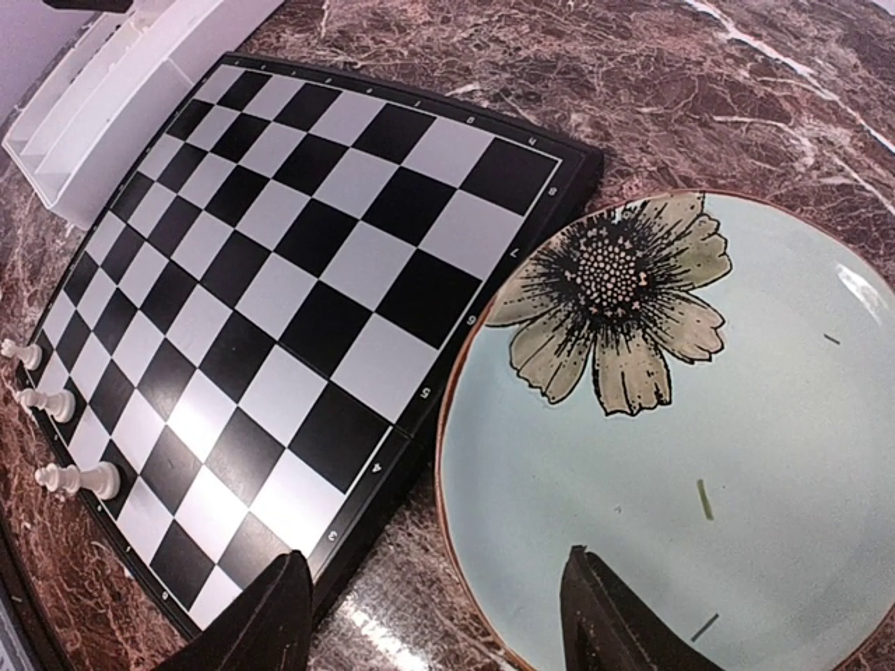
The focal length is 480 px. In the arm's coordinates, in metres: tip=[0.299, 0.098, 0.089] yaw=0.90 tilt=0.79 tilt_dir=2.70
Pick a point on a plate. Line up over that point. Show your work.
Plate: pixel (669, 394)
Where the gripper would land: (479, 546)
Offset right in the image ≈ 0.070 m
Offset up in the image ≈ 0.050 m
Image right, in the arm's axes = (cos(yaw), sin(yaw)) = (cos(0.90), sin(0.90)) = (0.622, 0.783)
Image up, in the arm's axes = (-sin(yaw), cos(yaw)) = (-0.783, 0.622)
Move = offset right × image right + offset up × image up = 0.070 × (0.622, 0.783) + 0.050 × (-0.783, 0.622) = (0.004, 0.086) m
Target = tip + move = (0.299, 0.098) + (0.004, 0.086) = (0.303, 0.184) m
Distance to move = √(0.004² + 0.086²) = 0.086 m
Already lined up (within 0.02 m)? 0.086 ≥ 0.02, so no
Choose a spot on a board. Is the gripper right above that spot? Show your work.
Board: pixel (256, 322)
Where the gripper would land: (479, 546)
Offset right in the image ≈ -0.096 m
Offset up in the image ≈ 0.089 m
Image right, in the arm's axes = (cos(yaw), sin(yaw)) = (cos(0.90), sin(0.90)) = (0.622, 0.783)
Image up, in the arm's axes = (-sin(yaw), cos(yaw)) = (-0.783, 0.622)
Move = offset right × image right + offset up × image up = -0.096 × (0.622, 0.783) + 0.089 × (-0.783, 0.622) = (-0.129, -0.020) m
Target = tip + move = (0.299, 0.098) + (-0.129, -0.020) = (0.170, 0.078) m
Distance to move = √((-0.129)² + (-0.020)²) = 0.131 m
Lined up (within 0.02 m)? 0.131 ≥ 0.02, so no
